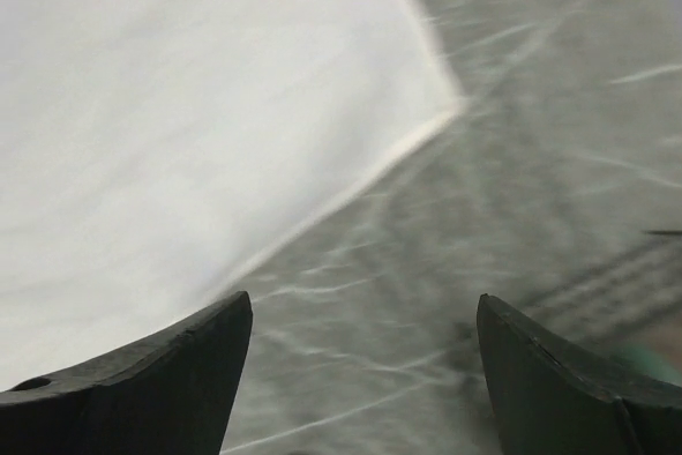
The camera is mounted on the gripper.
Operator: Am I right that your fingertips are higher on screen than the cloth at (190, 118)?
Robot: No.
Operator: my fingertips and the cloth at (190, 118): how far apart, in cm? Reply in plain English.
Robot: Distance from the claw tips to the cloth at (190, 118) is estimated at 17.3 centimetres.
